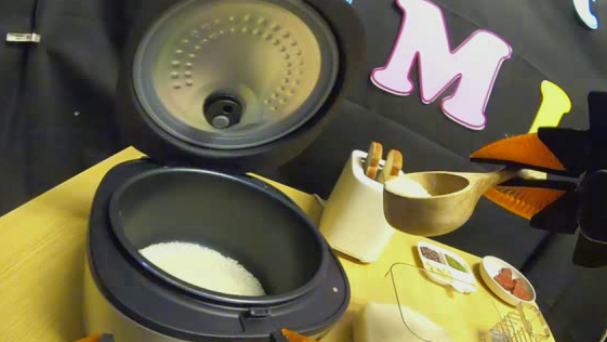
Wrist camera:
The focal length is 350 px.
(1) Pixel column 29, row 135: more than 100 cm from the lens or not?
Solution: nope
(2) distance pixel column 390, row 84 and pixel column 392, row 134
Reply in plain English.
Solution: Around 13.8 cm.
(3) What distance is pixel column 180, row 206 from the camera at? Reply in plain English.
Solution: The depth is 35.7 cm.
(4) What's the straight distance from pixel column 180, row 206 over to pixel column 29, row 135? Reply in plain English.
Solution: My estimate is 68.5 cm.
(5) Which of these is closer to the viewer: pixel column 157, row 145 or pixel column 390, row 84? Reply in plain English.
Solution: Closer: pixel column 157, row 145
